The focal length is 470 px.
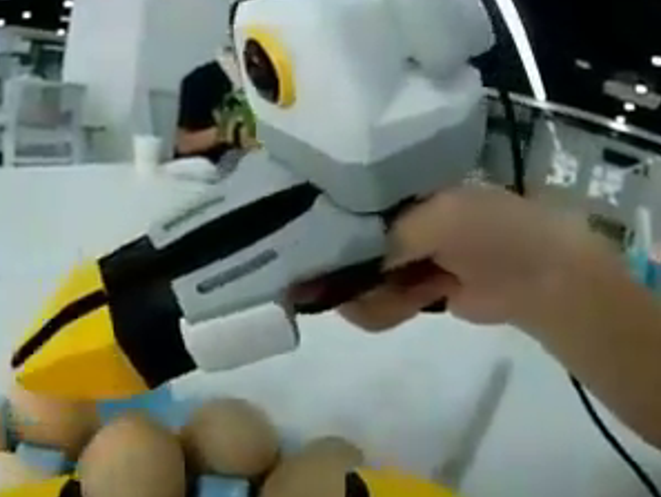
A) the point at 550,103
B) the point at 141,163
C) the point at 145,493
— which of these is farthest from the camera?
the point at 550,103

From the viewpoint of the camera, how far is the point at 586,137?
18.636 feet

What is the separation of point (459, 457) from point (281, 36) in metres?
0.240

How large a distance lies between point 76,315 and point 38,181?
0.728 metres

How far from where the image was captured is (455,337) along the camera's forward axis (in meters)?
0.402

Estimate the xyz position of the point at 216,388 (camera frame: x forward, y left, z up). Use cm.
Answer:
(23.0, 5.6, -7.2)

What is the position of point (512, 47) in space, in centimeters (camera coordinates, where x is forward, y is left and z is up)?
(479.3, -220.3, 220.5)

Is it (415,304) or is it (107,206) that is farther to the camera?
(107,206)

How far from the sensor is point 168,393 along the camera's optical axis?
209 mm

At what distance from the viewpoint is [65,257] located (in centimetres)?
41.1

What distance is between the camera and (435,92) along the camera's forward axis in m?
0.136

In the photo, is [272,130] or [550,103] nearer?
[272,130]

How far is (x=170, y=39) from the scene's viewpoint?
2993 millimetres

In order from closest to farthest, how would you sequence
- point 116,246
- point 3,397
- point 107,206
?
point 3,397, point 116,246, point 107,206

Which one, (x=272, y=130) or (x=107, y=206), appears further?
(x=107, y=206)

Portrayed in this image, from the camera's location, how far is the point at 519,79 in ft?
17.532

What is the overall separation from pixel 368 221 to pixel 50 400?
0.128 m

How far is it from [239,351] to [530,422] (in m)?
0.267

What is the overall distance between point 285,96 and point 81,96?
3033 mm

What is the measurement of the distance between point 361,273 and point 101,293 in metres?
0.094

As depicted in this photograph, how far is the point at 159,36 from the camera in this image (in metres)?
2.911

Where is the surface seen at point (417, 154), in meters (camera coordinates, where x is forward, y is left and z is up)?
(0.140, -0.027, 0.028)

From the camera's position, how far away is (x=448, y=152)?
5.73 inches
